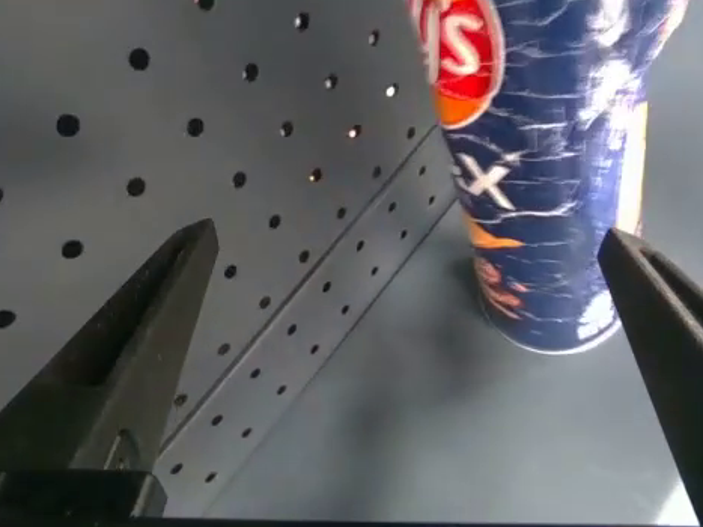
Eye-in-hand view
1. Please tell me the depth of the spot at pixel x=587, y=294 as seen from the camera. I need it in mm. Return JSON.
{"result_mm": 186}
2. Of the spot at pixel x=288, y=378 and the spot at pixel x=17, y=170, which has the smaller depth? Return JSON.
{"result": "spot at pixel x=17, y=170"}
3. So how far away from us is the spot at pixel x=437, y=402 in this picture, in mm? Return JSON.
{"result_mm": 218}
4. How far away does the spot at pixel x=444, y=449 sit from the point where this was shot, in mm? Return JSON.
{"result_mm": 206}
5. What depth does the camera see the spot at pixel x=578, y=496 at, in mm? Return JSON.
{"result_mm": 181}
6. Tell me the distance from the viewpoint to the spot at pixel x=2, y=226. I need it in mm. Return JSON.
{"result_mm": 124}
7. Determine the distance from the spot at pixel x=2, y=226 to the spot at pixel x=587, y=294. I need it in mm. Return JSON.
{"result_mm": 190}
